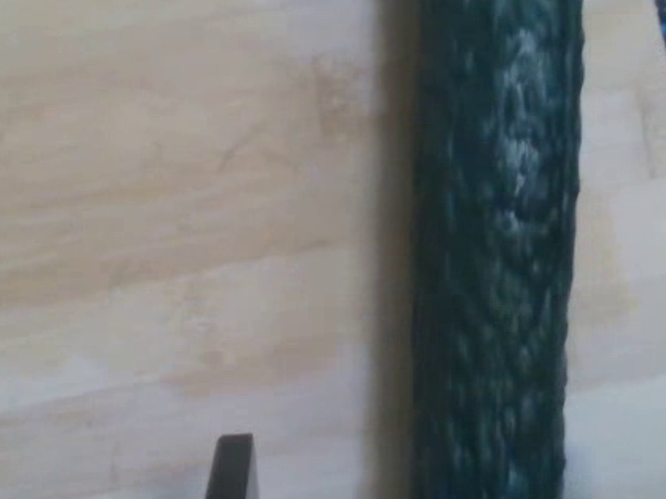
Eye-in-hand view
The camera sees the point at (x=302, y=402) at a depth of 223 millimeters.
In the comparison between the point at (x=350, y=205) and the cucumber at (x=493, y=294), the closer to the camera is the cucumber at (x=493, y=294).
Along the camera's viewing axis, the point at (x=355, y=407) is 224 millimeters out.
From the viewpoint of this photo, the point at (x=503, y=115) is 201 millimeters away.
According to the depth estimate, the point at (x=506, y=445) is 193 millimeters from the camera.
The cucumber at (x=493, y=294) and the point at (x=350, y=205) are 49 millimeters apart.
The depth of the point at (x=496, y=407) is 194 millimeters.
